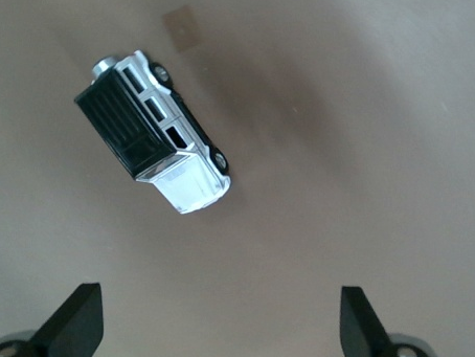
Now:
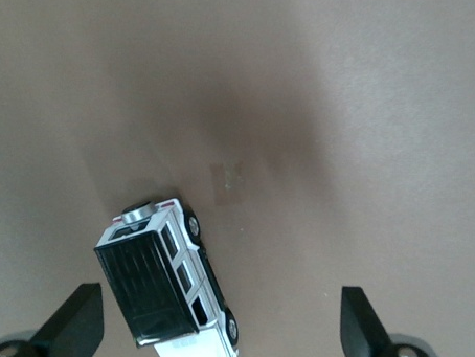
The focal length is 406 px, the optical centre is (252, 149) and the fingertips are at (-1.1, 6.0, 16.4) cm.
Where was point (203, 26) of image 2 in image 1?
out of view
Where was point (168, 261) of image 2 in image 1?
[135, 95]
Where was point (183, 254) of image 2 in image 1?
[151, 92]
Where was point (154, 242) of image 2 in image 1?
[117, 79]
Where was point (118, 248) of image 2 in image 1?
[90, 92]
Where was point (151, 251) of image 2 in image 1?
[117, 88]
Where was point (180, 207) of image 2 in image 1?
[144, 57]
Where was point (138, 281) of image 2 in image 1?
[114, 116]
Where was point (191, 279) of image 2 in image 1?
[163, 112]
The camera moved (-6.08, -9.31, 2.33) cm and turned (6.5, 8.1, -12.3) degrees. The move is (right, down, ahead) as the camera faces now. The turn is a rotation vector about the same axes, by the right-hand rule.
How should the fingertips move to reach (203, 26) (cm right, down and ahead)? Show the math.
Match in image 1: out of view, so can't triangulate
Depth by eye ~ 25.3 cm
Right of the camera = (x - centre x) * depth / focal length = (203 - 252) * 25.3 / 406 = -3.1 cm
Down from the camera = (y - centre y) * depth / focal length = (26 - 149) * 25.3 / 406 = -7.7 cm
From the fingertips = (right, down, depth) - fingertips = (-3.1, -7.7, 25.3) - (-1.1, 6.0, 16.4) = (-2.0, -13.7, 8.9) cm
Between the fingers? no
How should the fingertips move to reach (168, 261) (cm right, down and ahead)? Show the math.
Match in image 1: (135, 95)
Lens distortion: small
Corrected for the turn = (135, 95) rotated by (-6.5, -8.1, 12.3) degrees = (82, 109)
Shift in y = 109 - 261 = -152 px
Pixels from centre = 109 - 149 = -40 px
Depth = (focal length * move down - pixels from centre * move ahead) / shift = (406 * (-9.31) - (-40) * 2.33) / (-152) = (-3779.86 - (-93.2)) / (-152) = -3686.66 / (-152) = 24.3 cm
Right of the camera = (x - centre x) * depth / focal length = (168 - 252) * 24.3 / 406 = -5.0 cm
Down from the camera = (y - centre y) * depth / focal length = (261 - 149) * 24.3 / 406 = 6.7 cm
From the fingertips = (right, down, depth) - fingertips = (-5.0, 6.7, 24.3) - (-1.1, 6.0, 16.4) = (-3.9, 0.7, 7.9) cm
Between the fingers? no
